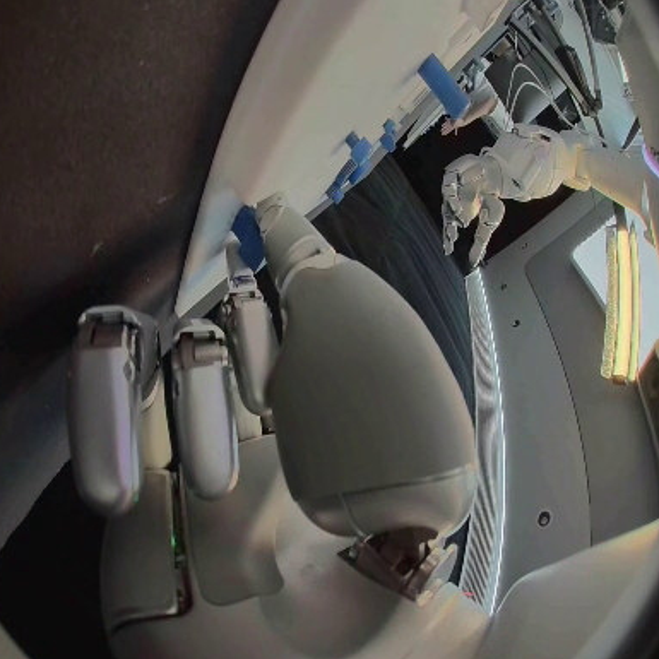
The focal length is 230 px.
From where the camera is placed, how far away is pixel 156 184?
55 millimetres

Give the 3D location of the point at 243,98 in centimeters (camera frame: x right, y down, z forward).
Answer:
(-2.5, -5.7, 5.3)

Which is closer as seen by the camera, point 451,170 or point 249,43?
point 249,43

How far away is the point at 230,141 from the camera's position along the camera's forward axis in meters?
0.063

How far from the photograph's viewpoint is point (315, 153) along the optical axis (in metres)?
0.100

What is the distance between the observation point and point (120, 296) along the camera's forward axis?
0.251 feet

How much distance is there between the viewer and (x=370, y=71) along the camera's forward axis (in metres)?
0.067

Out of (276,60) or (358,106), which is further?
(358,106)

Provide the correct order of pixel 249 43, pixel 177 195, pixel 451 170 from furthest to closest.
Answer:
pixel 451 170 > pixel 177 195 > pixel 249 43

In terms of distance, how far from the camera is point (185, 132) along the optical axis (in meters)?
0.051

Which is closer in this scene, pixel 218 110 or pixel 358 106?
pixel 218 110

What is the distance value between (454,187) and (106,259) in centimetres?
43.3

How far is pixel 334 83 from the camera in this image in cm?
5.7

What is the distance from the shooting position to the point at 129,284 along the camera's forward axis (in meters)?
0.078

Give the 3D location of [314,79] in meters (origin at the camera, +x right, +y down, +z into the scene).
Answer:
(-0.002, -0.055, 0.049)

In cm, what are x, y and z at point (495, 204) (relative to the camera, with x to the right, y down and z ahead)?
(28.3, -15.5, 31.2)

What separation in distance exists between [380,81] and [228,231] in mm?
104

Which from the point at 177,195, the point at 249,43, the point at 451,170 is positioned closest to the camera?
the point at 249,43

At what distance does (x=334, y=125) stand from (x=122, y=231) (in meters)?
0.095

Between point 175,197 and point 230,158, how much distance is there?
1.01 inches

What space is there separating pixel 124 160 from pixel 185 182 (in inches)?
1.23

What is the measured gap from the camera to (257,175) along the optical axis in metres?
0.070

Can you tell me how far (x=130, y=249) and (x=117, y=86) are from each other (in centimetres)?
5.6
